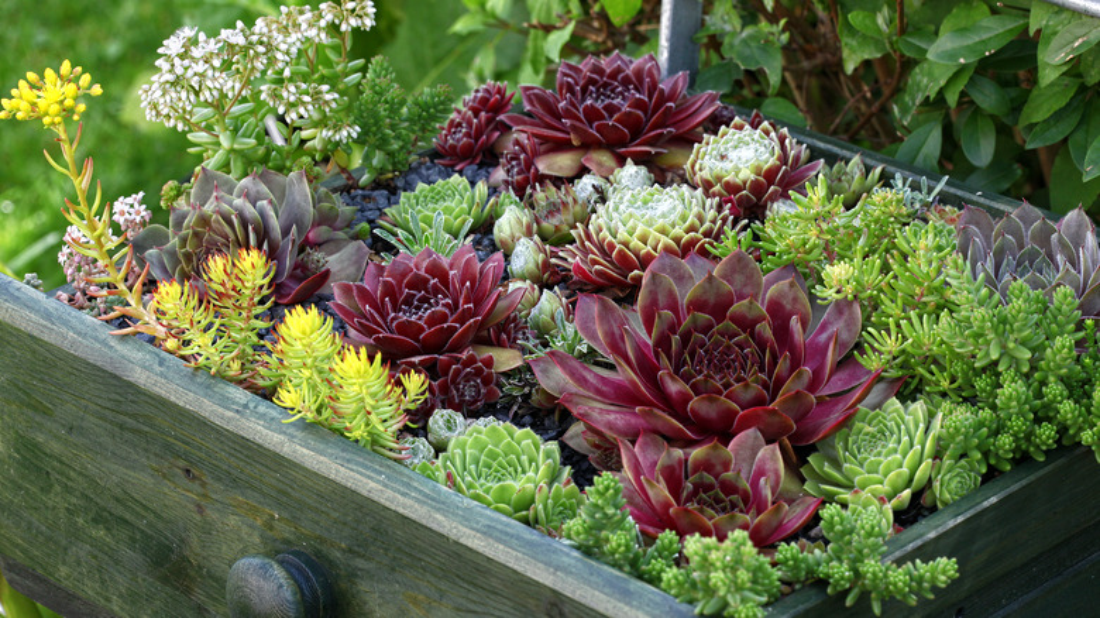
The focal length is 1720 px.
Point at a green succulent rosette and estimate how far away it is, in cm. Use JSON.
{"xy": [508, 474], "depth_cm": 68.6}
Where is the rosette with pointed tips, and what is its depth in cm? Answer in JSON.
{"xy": [712, 359], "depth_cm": 69.3}
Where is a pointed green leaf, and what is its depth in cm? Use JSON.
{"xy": [976, 40], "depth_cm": 86.3}
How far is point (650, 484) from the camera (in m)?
0.64
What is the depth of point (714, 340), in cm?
69.6
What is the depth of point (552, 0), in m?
1.08
